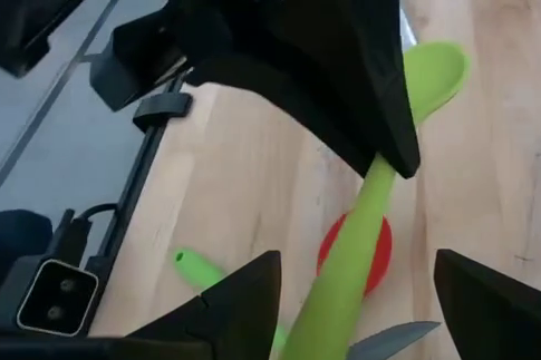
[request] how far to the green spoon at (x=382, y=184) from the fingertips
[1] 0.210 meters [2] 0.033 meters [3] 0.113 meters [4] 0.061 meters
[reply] 2
